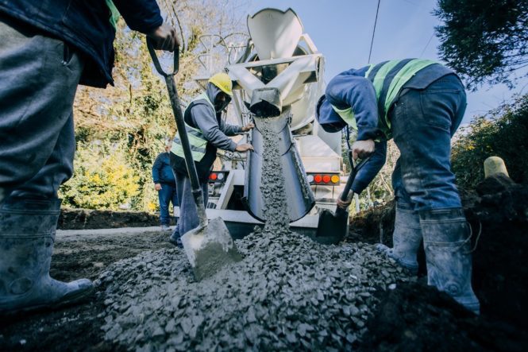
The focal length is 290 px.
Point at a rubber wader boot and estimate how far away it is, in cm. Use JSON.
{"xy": [448, 254], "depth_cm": 102.7}
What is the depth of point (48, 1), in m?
0.873
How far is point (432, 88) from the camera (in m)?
1.113
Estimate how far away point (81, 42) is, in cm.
94.4
